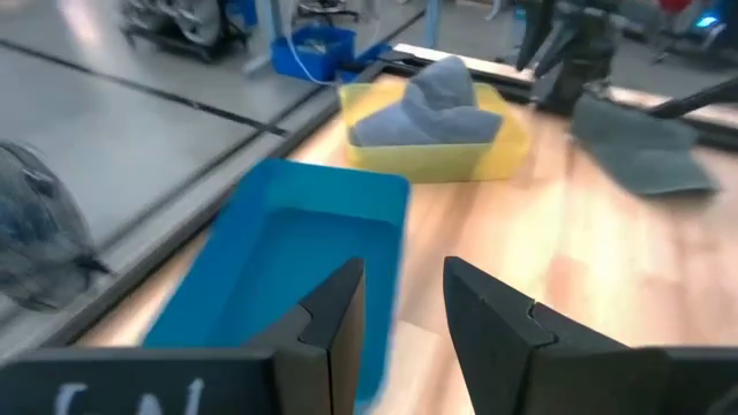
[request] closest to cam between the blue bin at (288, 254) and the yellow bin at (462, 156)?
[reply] blue bin
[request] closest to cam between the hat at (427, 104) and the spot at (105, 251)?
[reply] hat at (427, 104)
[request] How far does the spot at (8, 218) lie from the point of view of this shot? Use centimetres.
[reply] 108.4
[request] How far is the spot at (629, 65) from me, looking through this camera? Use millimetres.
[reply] 3262
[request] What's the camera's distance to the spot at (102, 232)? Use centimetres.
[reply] 159.0
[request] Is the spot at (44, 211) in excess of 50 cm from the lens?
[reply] yes
